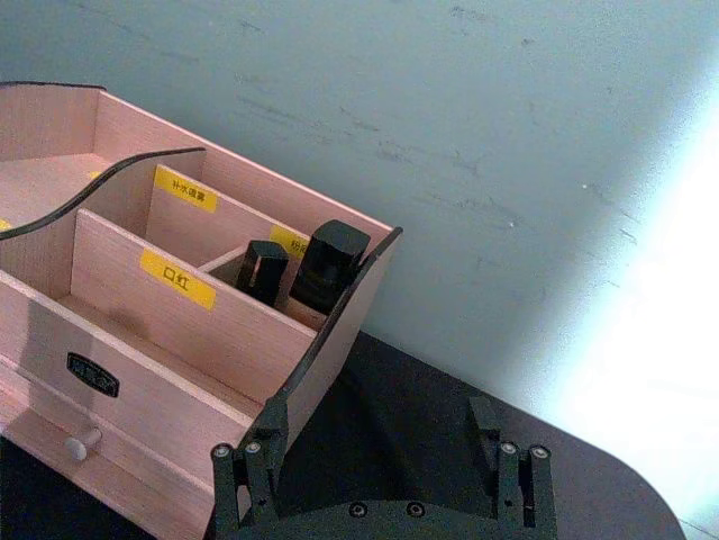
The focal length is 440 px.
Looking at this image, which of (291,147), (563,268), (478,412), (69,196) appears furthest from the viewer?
(291,147)

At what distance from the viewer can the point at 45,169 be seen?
1.066ft

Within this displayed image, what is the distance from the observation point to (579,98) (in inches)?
13.12

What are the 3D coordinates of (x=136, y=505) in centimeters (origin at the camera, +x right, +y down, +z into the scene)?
(-11.0, 11.8, 21.9)

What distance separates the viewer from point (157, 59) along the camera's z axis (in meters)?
0.417

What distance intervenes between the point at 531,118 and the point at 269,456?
0.321m

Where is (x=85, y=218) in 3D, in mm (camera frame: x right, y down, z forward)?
(-155, -29, 251)

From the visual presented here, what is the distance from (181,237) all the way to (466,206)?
0.768 feet

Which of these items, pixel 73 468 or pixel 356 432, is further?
pixel 356 432

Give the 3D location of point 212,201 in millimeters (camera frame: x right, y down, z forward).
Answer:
(-95, -45, 291)

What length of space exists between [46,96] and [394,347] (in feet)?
1.186

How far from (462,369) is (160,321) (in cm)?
29.5

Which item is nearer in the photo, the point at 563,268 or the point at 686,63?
the point at 686,63

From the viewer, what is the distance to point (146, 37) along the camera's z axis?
16.26 inches

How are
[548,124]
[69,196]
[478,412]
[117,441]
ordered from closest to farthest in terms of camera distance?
[478,412] → [117,441] → [69,196] → [548,124]

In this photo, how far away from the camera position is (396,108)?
0.373m

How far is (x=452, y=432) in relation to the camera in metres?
0.357

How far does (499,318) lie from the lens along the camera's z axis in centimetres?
41.3

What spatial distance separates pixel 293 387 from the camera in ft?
0.654

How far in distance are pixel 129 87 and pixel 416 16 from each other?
0.288 m

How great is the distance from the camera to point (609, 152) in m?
0.340

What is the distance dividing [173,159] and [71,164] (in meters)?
0.103

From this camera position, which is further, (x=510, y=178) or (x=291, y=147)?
(x=291, y=147)
